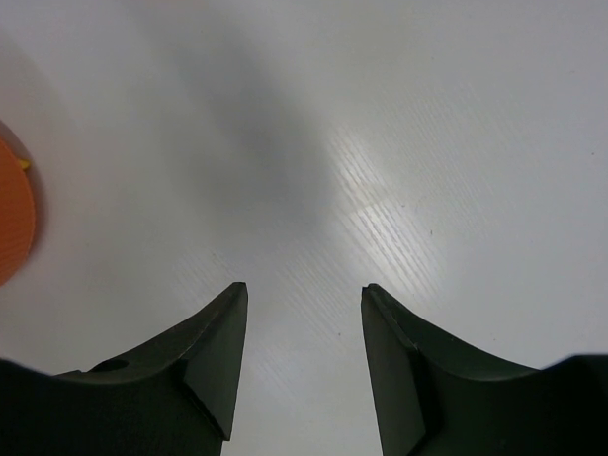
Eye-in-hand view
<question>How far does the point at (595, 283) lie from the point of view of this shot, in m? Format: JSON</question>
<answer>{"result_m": 0.304}</answer>
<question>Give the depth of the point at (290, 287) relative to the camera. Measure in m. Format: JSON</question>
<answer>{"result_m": 0.304}</answer>
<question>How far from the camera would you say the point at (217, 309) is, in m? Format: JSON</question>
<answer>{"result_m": 0.114}</answer>
